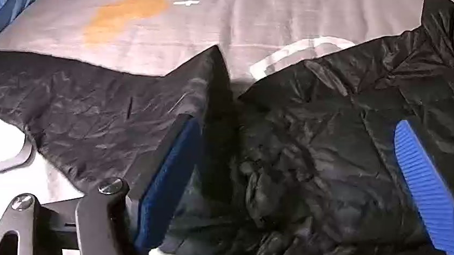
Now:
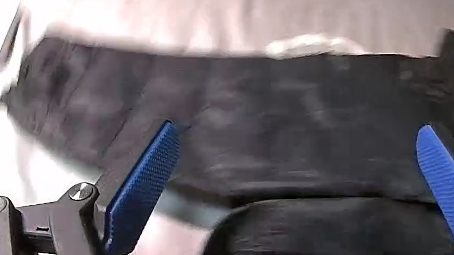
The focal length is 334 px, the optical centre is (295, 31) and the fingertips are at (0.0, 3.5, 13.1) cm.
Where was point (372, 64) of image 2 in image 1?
[349, 58]
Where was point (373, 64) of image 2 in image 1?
[350, 58]
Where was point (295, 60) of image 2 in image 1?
[277, 75]
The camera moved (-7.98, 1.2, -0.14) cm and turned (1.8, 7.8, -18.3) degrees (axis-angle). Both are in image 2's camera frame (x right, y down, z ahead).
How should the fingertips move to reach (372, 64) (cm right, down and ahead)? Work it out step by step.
In image 1: (349, 58)
Lens distortion: small
Without the rotation = (349, 58) rotated by (-1.8, -7.8, 18.3) degrees = (291, 76)
Shift in x = 291 - 372 = -81 px
Pixels from centre = 291 - 295 = -4 px
Depth = (focal length * move right - pixels from centre * move ahead) / shift = (334 * (-7.98) - (-4) * (-0.14)) / (-81) = (-2665.32 - 0.56) / (-81) = -2665.88 / (-81) = 32.9 cm
Right of the camera = (x - centre x) * depth / focal length = (372 - 295) * 32.9 / 334 = 7.6 cm
Down from the camera = (y - centre y) * depth / focal length = (64 - 31) * 32.9 / 334 = 3.3 cm
From the fingertips = (right, down, depth) - fingertips = (7.6, 3.3, 32.9) - (0.0, 3.5, 13.1) = (7.6, -0.2, 19.8) cm
Between the fingers? no
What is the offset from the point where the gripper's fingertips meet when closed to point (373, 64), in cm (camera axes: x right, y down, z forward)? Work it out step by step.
In image 1: (350, 58)
Lens distortion: small
Without the rotation = (350, 58) rotated by (-1.8, -7.8, 18.3) degrees = (292, 77)
Shift in x = 292 - 373 = -81 px
Pixels from centre = 292 - 295 = -3 px
Depth = (focal length * move right - pixels from centre * move ahead) / shift = (334 * (-7.98) - (-3) * (-0.14)) / (-81) = (-2665.32 - 0.42) / (-81) = -2665.74 / (-81) = 32.9 cm
Right of the camera ~ 7.9 cm
Down from the camera ~ 3.3 cm
From the fingertips = (right, down, depth) - fingertips = (7.9, 3.3, 32.9) - (0.0, 3.5, 13.1) = (7.9, -0.2, 19.8) cm
Between the fingers? no
